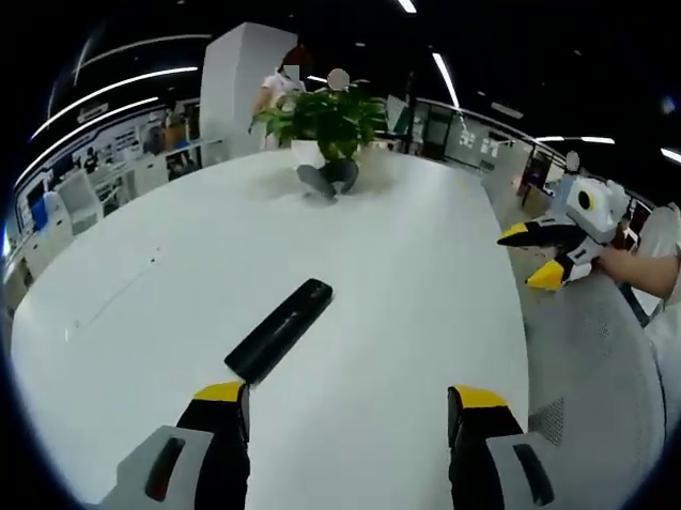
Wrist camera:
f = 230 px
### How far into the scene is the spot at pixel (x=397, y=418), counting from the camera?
0.159 meters

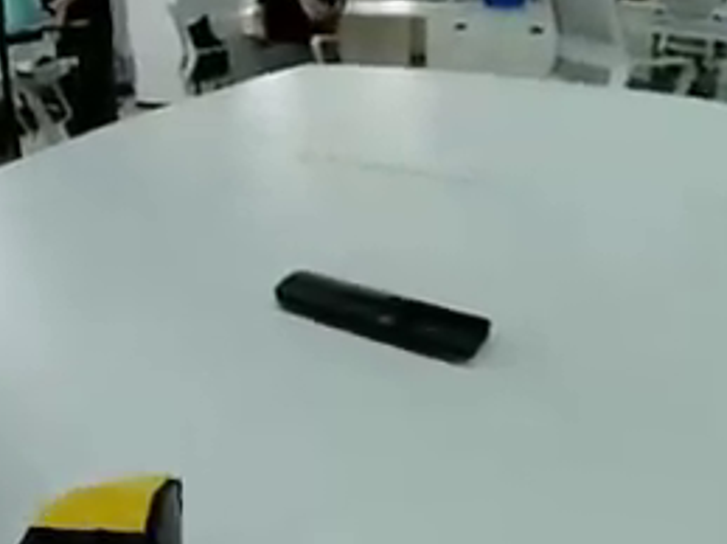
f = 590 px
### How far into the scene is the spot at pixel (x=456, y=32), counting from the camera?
2.631 meters

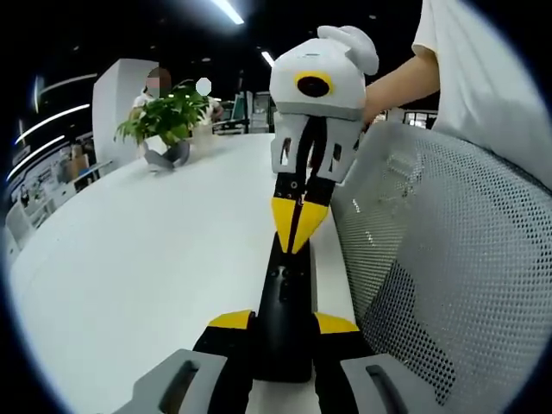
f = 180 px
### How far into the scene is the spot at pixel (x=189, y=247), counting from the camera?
0.195 meters

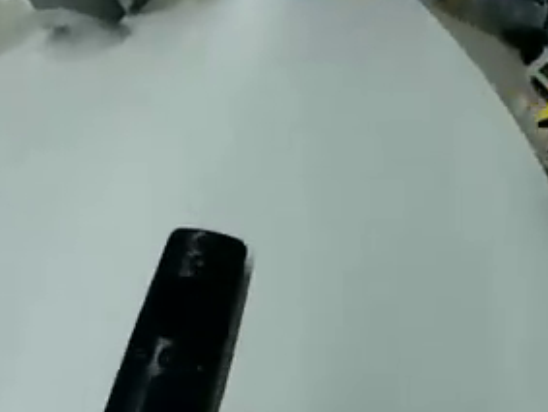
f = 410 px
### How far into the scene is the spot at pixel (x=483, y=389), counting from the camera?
0.179 meters

